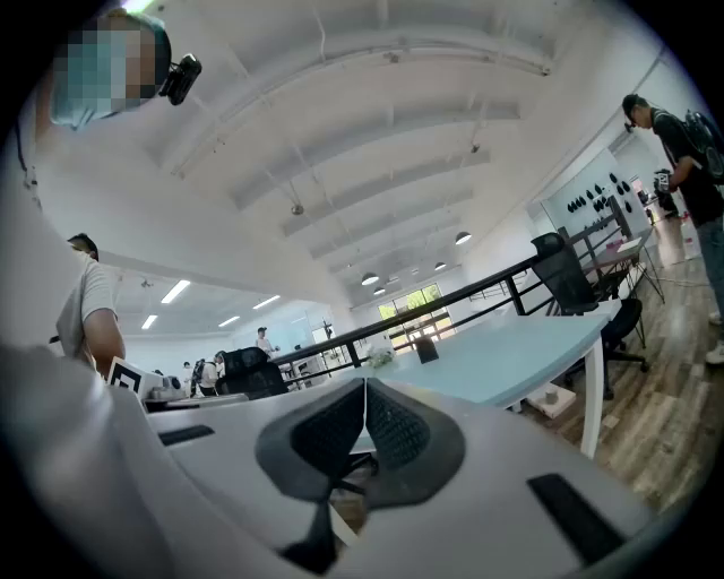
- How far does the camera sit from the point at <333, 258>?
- Maybe 583.0 centimetres.
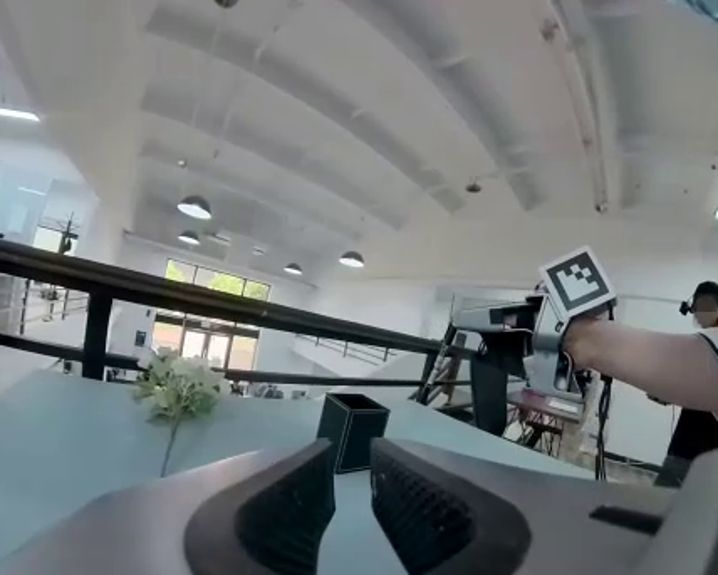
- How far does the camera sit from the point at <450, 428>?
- Maybe 73.4 centimetres.
